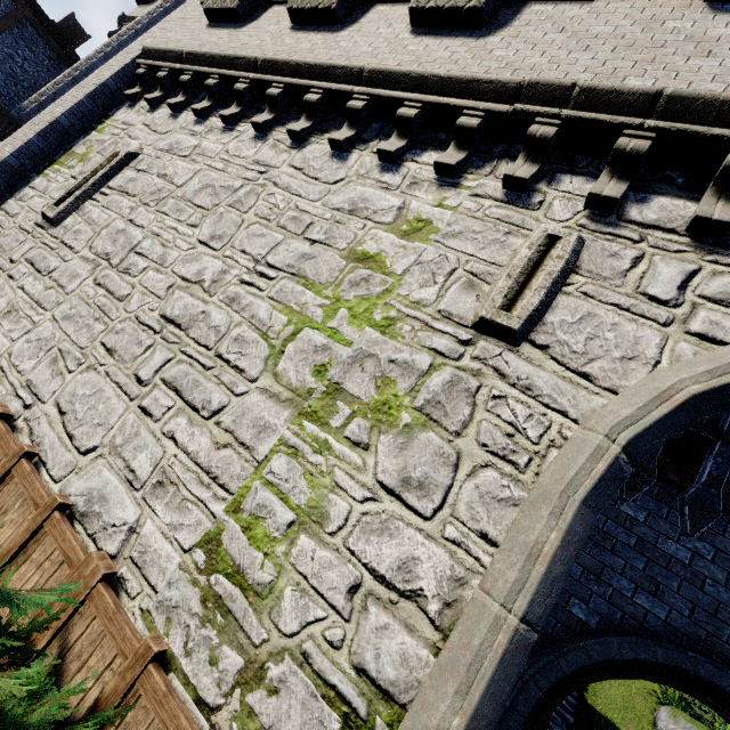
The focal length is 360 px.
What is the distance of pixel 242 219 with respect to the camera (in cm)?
580

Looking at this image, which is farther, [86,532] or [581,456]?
[86,532]

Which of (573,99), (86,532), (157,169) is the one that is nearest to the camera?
(86,532)

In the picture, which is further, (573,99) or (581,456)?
(573,99)

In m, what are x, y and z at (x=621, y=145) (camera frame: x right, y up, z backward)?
(2.83, 2.43, -4.03)

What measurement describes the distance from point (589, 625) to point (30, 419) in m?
7.69

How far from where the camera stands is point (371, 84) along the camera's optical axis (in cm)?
591

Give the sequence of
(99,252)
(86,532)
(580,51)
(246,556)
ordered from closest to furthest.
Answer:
(246,556)
(86,532)
(580,51)
(99,252)

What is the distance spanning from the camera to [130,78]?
30.7 ft

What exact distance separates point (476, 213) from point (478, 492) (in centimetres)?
335

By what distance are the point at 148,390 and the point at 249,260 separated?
2.23 m

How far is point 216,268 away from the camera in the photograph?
5.41m

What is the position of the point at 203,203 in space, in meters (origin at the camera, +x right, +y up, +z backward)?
(-2.78, 2.78, -6.29)

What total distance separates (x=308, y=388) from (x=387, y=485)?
4.55ft

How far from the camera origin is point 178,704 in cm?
284

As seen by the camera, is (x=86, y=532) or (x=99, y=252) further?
(x=99, y=252)

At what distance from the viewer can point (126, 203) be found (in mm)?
6949

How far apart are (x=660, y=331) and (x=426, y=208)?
3034 mm

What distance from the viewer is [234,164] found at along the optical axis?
6613mm

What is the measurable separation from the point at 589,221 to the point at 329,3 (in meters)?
6.69

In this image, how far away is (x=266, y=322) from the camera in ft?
15.3

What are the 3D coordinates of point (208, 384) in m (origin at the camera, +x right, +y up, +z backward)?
(-1.91, -0.24, -4.44)

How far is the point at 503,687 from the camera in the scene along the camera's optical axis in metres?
2.44
